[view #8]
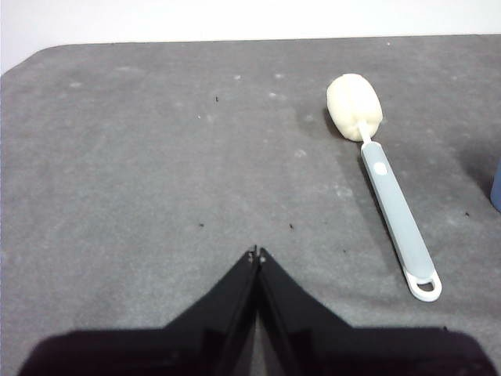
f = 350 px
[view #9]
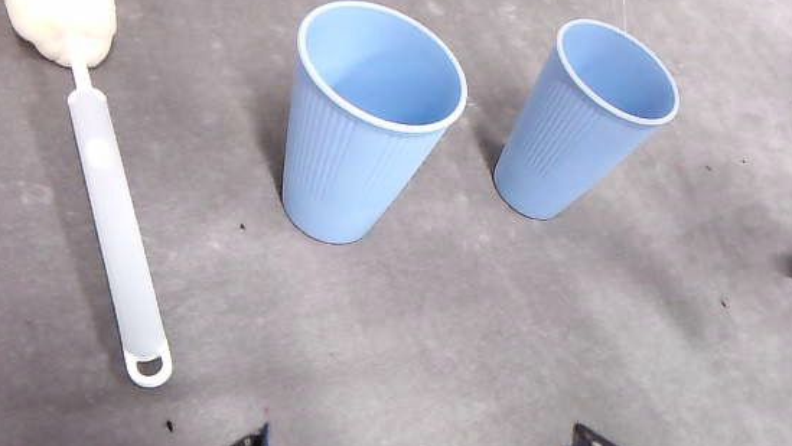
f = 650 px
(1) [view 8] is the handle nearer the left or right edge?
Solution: Right
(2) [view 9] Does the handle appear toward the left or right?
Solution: Left
